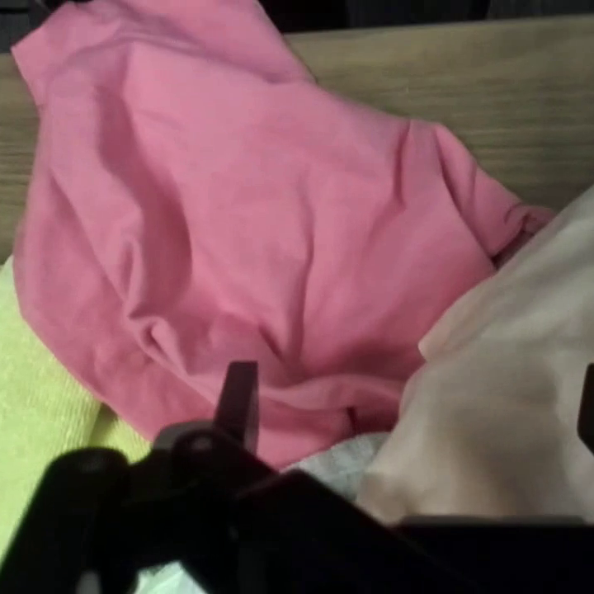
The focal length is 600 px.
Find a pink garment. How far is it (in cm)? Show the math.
Location: (266, 223)
Edges: (89, 388), (316, 85)
Size in pixels = sqrt((316 - 89)^2 + (388 - 85)^2) = 379 px
Real size ≈ 14.8 cm
Depth = focal length * real size / size in pixels = 600 * 14.8 / 379 = 23.4 cm
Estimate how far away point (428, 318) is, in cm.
23.8
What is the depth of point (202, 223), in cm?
23.8
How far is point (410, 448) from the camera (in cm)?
18.7
